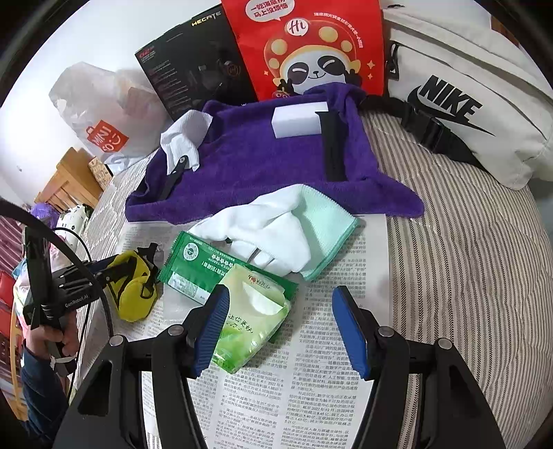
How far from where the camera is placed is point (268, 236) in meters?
0.17

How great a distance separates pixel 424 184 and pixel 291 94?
0.26m

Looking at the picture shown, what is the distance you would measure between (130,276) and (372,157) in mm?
317

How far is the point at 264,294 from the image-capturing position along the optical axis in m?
0.15

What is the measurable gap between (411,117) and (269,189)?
0.773 ft

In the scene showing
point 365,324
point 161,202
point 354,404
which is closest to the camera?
point 365,324

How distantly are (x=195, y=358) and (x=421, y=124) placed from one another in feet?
1.09

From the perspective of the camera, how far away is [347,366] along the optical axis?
135 mm

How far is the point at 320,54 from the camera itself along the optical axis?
234 mm

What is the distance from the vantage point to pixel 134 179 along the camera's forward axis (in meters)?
0.37

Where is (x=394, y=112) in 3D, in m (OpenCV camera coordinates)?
(0.188, -0.200, 0.270)

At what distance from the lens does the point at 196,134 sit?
0.31 metres

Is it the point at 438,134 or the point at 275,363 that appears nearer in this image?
the point at 275,363

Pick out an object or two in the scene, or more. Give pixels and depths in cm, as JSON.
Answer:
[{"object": "newspaper", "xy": [327, 363], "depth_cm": 14.0}]

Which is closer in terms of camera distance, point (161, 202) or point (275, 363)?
point (275, 363)

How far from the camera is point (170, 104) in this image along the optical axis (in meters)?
0.35

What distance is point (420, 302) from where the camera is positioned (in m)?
0.14

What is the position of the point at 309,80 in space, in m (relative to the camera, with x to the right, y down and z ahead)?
(0.047, -0.250, 0.279)
